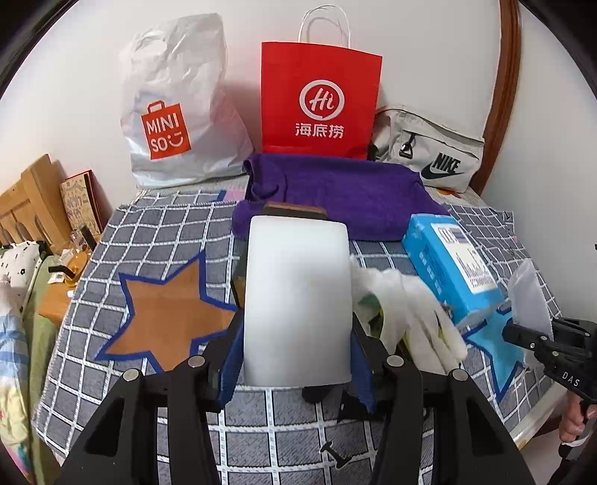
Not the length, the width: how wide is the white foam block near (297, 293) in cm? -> 4.9 cm
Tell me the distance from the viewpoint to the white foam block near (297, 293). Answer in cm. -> 10.1 cm
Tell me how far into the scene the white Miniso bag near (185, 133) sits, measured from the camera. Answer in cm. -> 30.1 cm
